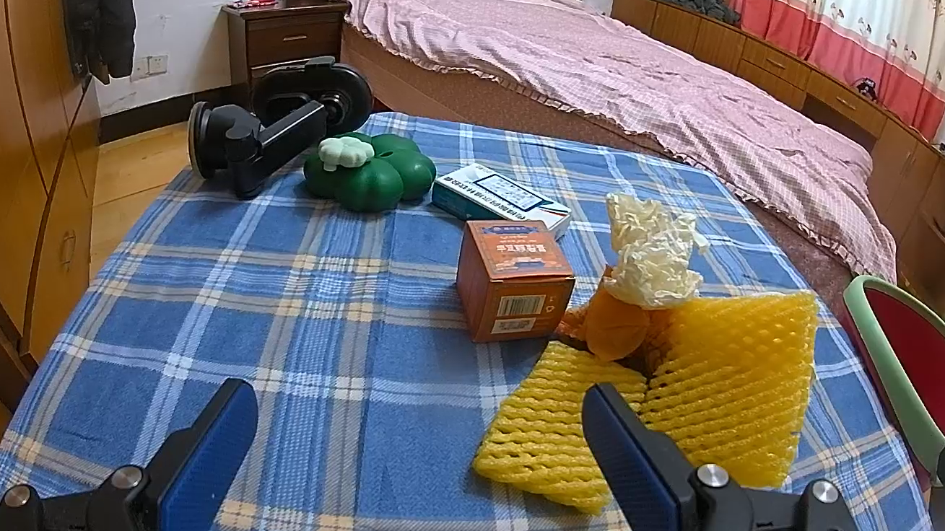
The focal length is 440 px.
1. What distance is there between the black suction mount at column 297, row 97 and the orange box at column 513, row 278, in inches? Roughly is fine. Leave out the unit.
10
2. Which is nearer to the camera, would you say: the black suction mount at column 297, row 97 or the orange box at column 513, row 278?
orange box
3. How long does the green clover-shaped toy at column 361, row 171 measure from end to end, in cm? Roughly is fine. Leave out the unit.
9
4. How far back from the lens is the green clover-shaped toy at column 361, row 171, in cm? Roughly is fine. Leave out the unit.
29
